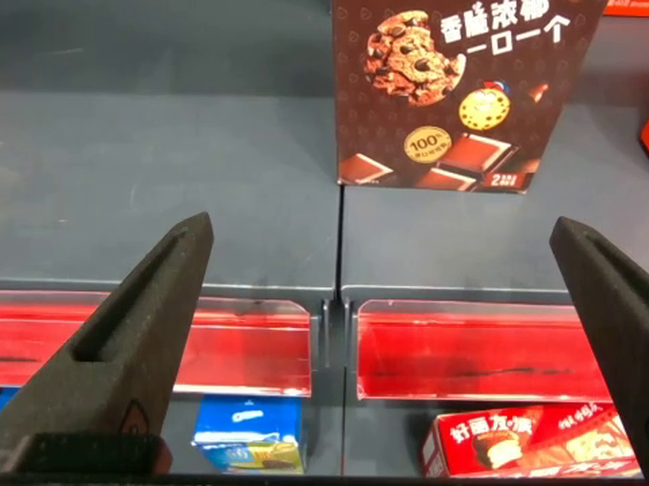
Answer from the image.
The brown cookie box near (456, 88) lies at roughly 17.3 cm from the camera.
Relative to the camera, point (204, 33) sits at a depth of 31.3 cm.
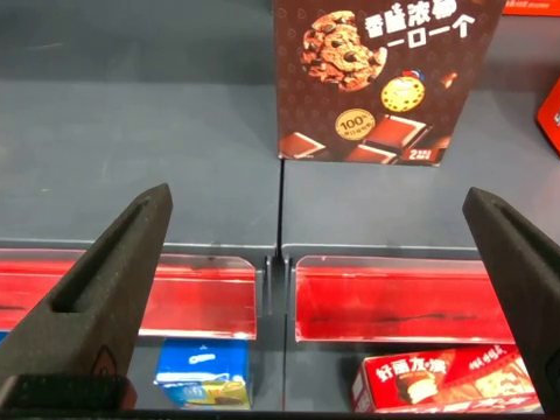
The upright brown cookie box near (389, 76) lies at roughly 17.7 cm from the camera.
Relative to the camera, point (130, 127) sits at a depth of 24.1 cm.
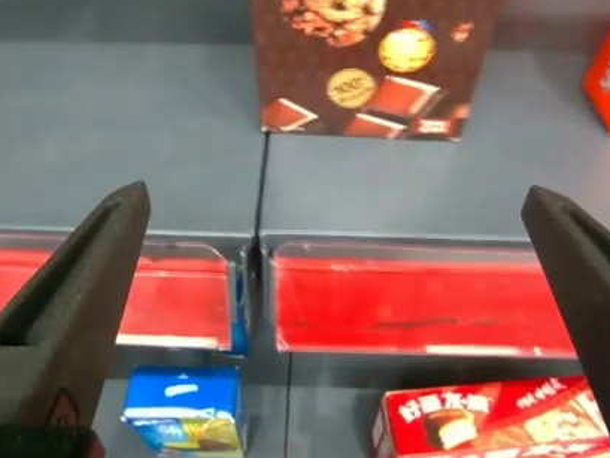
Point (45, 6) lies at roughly 30.0 cm from the camera.
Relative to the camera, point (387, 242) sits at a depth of 19.9 cm.
